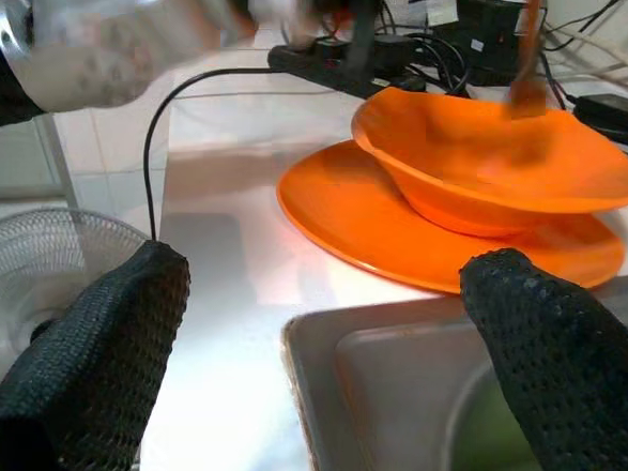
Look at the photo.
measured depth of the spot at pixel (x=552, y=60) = 61.8 cm
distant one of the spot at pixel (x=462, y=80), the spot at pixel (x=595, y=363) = the spot at pixel (x=462, y=80)
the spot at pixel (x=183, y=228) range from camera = 29.1 cm
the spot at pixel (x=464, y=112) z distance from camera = 35.2 cm
